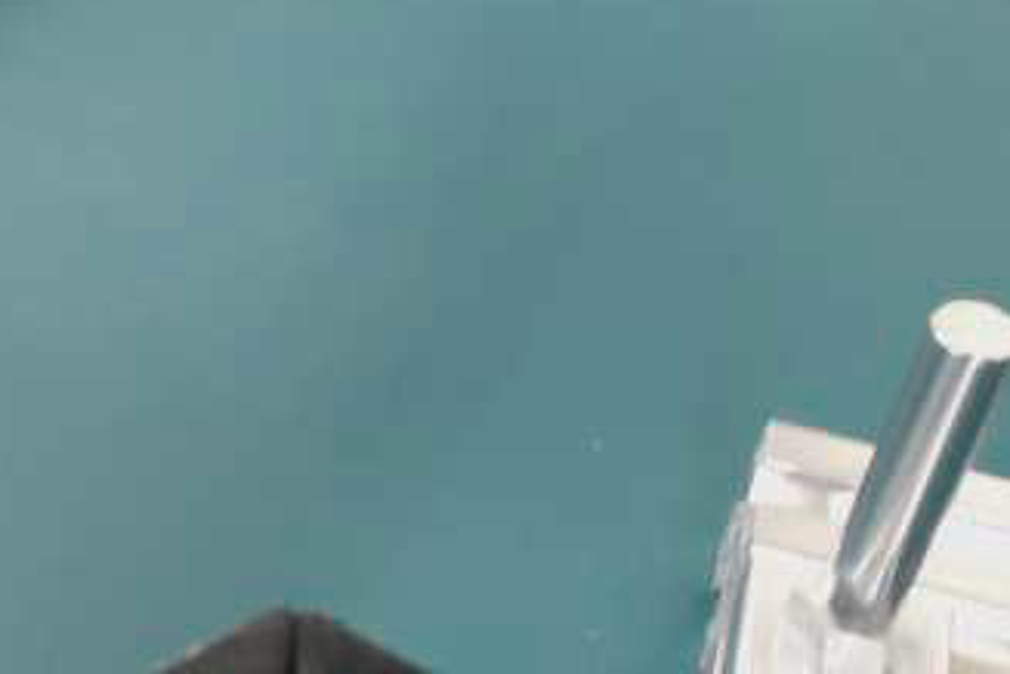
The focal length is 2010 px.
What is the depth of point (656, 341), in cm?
36.2
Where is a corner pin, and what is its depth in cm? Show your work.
Position in the image: (912, 477)
Endpoints: (875, 443), (958, 483)
Span in the image = sqrt((958 - 875)**2 + (483 - 443)**2) = 92 px
Physical span ~ 1.2 cm
Depth = focal length * physical span / span in the image = 2010 * 1.2 / 92 = 26.2 cm
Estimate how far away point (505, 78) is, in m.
0.41
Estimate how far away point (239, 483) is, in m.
0.32
